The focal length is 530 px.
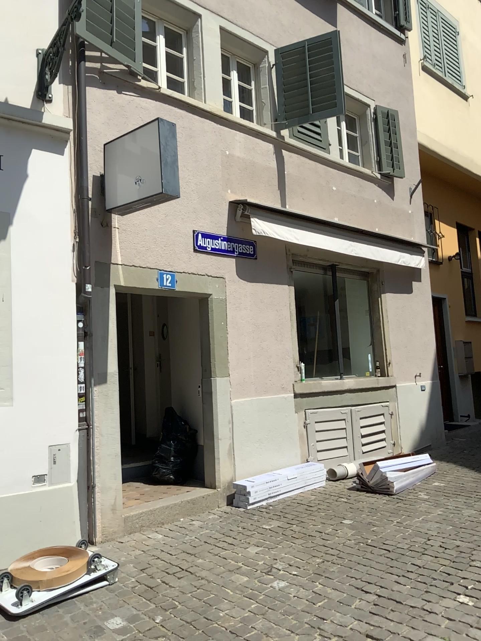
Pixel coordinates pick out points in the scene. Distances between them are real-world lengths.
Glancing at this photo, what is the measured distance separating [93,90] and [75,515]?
3608mm

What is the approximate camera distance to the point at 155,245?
4.98m

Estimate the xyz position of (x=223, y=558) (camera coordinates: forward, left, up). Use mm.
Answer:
(3820, 132, -1715)

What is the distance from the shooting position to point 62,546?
158 inches

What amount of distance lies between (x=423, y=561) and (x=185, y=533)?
6.16 feet

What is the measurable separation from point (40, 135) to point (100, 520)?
3125 mm

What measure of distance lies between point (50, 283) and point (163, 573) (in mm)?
2299

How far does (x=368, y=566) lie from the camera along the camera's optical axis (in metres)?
3.57

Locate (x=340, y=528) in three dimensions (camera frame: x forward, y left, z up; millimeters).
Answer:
(4324, -803, -1698)

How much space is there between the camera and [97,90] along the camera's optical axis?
15.7ft

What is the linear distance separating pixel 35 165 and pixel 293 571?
11.7 ft

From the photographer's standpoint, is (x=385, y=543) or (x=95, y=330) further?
(x=95, y=330)

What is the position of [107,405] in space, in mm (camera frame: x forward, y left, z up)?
(4406, 1103, -718)

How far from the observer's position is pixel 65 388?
165 inches

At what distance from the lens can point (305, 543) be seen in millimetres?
4043

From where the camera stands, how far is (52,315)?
13.7ft

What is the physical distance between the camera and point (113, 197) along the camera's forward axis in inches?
166

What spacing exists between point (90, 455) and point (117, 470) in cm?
28

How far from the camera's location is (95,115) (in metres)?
4.71
